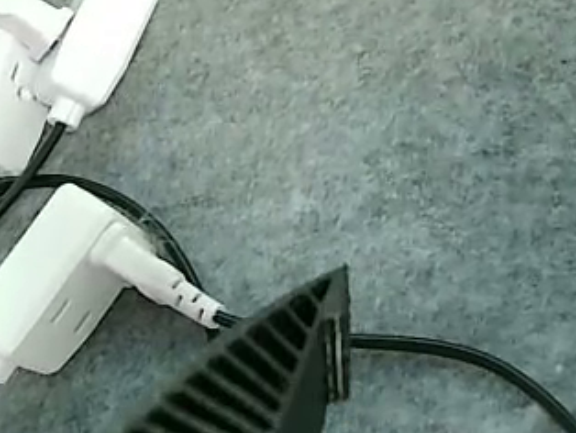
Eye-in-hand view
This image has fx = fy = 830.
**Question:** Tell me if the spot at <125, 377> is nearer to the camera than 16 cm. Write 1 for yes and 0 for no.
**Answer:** 0

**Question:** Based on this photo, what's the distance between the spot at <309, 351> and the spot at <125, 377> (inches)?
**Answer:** 5.5 in

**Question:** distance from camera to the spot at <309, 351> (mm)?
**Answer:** 115 mm

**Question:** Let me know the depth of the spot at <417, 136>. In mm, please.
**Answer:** 238 mm

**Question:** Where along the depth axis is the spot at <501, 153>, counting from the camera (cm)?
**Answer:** 22.6 cm

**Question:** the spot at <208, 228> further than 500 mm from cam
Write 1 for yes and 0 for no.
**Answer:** 0

